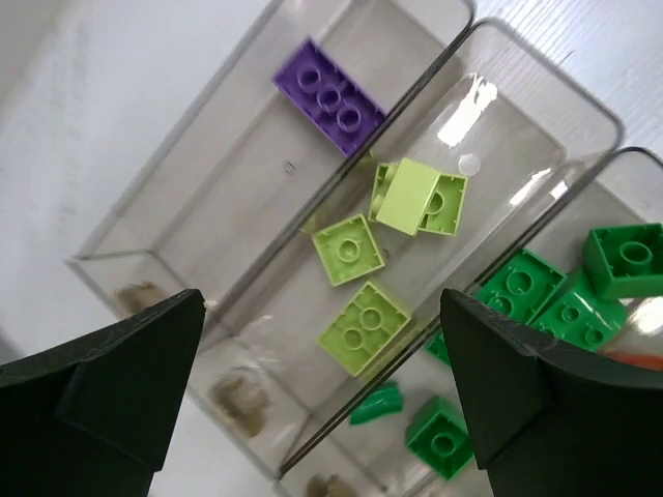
[request] I need to line up with the bright green brick at (410, 191). How far sideways in inches? Count right as positive.
[reply] 1.6
[request] How far forward must the end effector still travel before its fingertips come level with the tray at (480, 118) in inches?
[reply] 4.7
[request] For the purple brick at (312, 80), what's the left/right correction for the gripper in inches? Use signs: + is right.
[reply] -0.2
[request] Can you see if the tray at (480, 118) is left of the fingertips? Write 1 for yes and 0 for no.
[reply] 0
[request] How far does the bright green brick at (410, 191) lie from the point of view of this shot in inches?
[reply] 7.2
[request] Robot self-check: advance 8.9 in in gripper direction; still short of the purple brick at (312, 80)? Write 1 for yes and 0 for no.
[reply] 0
